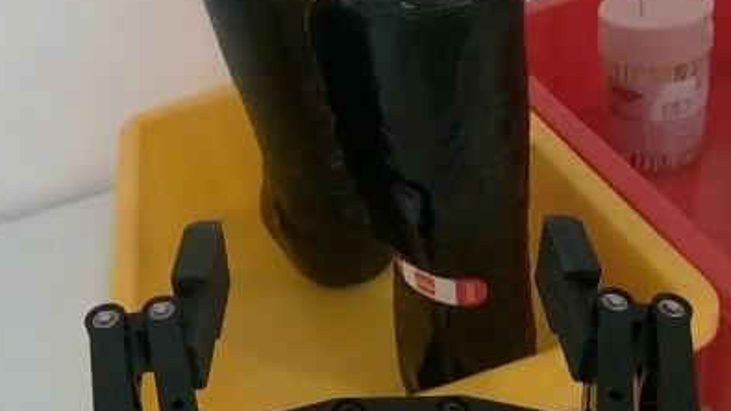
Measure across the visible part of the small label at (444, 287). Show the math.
Real size ≈ 2.7 cm
Opposite edges: (402, 276), (486, 298)
Size in the image = √((486 − 402)² + (298 − 276)²) = 87 px
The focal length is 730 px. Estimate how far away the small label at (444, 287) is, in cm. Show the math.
Distance from the camera = focal length × real size ÷ size in the image = 730 × 2.7 ÷ 87 = 22.7 cm
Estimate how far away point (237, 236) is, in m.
0.40
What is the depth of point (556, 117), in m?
0.31
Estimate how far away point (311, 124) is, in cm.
29.0
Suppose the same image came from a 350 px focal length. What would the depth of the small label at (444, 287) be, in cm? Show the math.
Distance from the camera = focal length × real size ÷ size in the image = 350 × 2.7 ÷ 87 = 10.9 cm
